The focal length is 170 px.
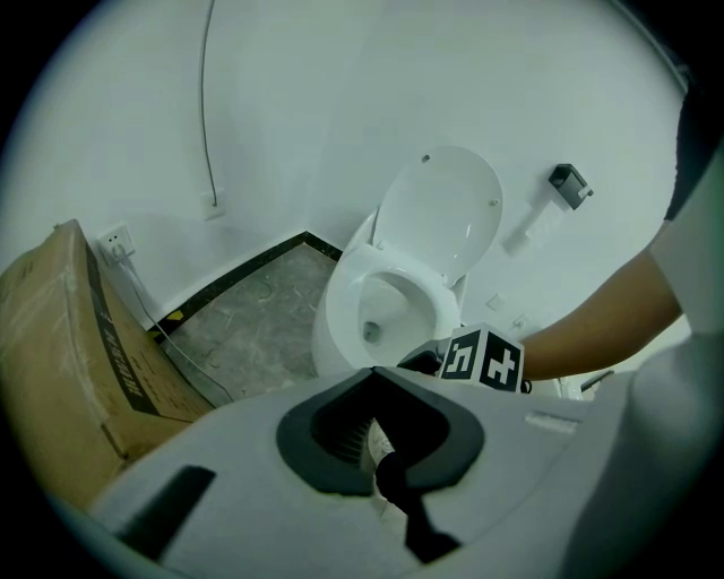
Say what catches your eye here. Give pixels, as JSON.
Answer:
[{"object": "paper holder", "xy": [568, 182]}, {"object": "wall socket", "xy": [113, 242]}, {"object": "thin cable", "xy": [187, 356]}]

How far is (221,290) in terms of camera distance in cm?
63.0

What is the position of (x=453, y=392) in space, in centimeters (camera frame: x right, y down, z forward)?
(4.0, 4.8, 6.6)

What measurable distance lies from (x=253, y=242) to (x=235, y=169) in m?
0.358

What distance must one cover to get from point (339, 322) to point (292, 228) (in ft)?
2.767

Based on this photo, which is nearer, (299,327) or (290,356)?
(290,356)

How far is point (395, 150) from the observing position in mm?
646

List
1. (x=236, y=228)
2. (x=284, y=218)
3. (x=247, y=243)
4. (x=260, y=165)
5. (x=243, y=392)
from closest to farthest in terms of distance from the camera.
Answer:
(x=243, y=392), (x=260, y=165), (x=236, y=228), (x=247, y=243), (x=284, y=218)

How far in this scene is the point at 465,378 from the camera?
13.1cm

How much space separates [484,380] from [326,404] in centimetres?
13.5

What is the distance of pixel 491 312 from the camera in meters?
0.896

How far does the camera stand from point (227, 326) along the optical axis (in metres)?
0.573

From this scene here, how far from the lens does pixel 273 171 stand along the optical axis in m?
0.579

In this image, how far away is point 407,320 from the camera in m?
0.587

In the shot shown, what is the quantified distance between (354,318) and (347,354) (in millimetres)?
79

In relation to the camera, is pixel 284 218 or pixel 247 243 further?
pixel 284 218

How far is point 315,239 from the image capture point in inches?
42.26

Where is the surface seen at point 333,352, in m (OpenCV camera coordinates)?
(-0.059, 0.120, 0.305)
